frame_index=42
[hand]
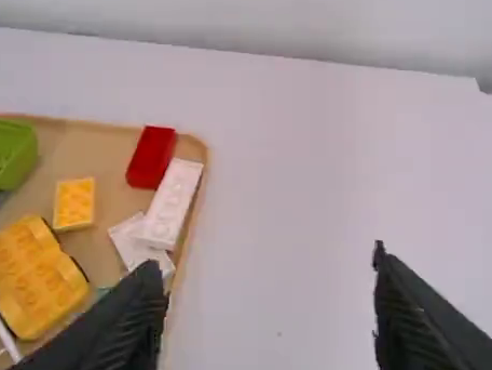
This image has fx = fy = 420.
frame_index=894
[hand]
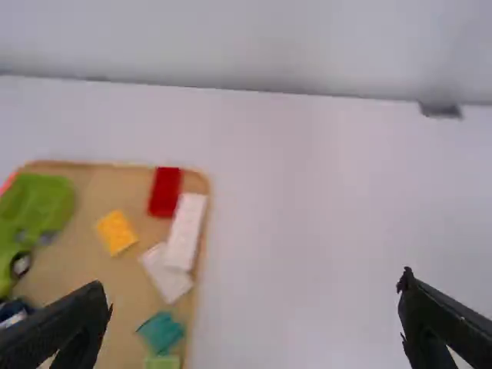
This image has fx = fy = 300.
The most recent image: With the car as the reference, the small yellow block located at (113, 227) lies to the right in the picture.
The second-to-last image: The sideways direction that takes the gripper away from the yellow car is right.
